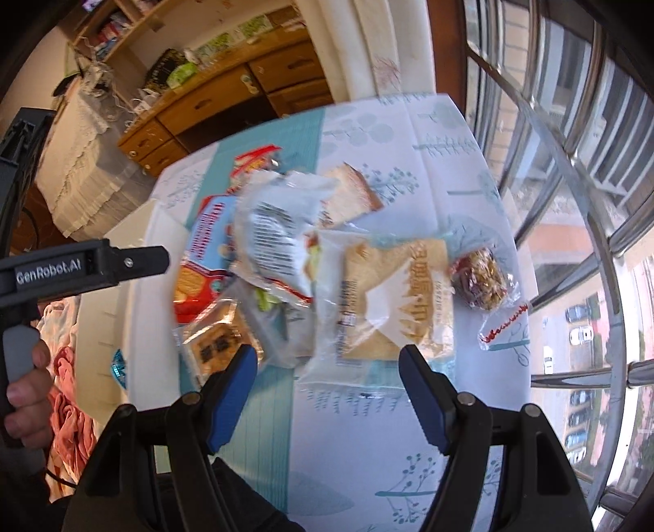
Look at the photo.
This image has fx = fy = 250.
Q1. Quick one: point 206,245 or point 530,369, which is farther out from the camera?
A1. point 206,245

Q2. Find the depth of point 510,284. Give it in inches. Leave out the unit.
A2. 7.9

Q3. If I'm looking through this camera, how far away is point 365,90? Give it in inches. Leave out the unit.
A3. 13.2

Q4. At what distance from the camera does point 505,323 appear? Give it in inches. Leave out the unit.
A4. 7.5

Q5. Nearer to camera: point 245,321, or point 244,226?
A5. point 244,226

